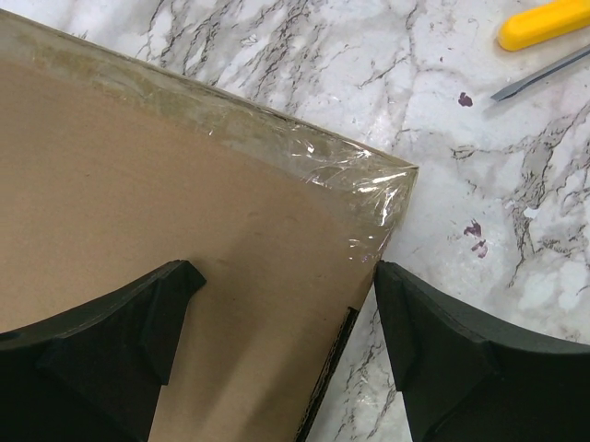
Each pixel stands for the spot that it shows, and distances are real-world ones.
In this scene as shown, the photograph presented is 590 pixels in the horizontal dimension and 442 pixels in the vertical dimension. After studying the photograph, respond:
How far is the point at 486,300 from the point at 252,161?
0.148 meters

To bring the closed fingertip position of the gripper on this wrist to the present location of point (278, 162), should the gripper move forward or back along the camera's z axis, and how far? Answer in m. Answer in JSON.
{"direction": "forward", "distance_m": 0.023}

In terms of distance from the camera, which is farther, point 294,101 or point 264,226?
point 294,101

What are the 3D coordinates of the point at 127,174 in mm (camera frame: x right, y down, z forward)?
(-76, -23, 161)

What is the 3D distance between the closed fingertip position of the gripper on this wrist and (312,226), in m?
0.024

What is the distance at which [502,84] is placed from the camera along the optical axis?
21.7 cm

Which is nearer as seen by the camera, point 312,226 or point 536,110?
point 312,226

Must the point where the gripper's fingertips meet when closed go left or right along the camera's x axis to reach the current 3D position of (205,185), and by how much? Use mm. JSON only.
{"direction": "left", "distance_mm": 34}

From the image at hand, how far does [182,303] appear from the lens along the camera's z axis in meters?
0.140

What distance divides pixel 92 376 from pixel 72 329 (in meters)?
0.012

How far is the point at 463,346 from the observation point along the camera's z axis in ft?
0.242

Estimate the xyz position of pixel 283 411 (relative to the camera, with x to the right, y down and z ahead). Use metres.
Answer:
(-0.006, 0.074, 0.144)

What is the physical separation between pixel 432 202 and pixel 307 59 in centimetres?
11.9

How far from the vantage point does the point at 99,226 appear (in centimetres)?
15.7

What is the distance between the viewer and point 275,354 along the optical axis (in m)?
0.147

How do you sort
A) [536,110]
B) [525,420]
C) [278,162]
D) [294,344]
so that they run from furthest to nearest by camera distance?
1. [536,110]
2. [278,162]
3. [294,344]
4. [525,420]

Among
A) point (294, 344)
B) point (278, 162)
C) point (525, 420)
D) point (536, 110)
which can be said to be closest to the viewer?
point (525, 420)

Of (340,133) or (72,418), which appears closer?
(72,418)

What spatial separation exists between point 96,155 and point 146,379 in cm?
10.6

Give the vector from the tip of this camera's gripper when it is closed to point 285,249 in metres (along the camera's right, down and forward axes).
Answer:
(0.001, -0.009, 0.005)

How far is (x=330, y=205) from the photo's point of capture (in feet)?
0.519

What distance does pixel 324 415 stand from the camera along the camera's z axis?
0.197 meters

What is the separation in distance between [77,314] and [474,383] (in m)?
0.092

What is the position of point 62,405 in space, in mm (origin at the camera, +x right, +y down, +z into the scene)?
(-46, 35, 70)

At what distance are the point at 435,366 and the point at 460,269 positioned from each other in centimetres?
12.8

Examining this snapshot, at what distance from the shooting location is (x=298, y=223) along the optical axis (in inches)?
6.13

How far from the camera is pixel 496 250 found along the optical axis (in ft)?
0.664
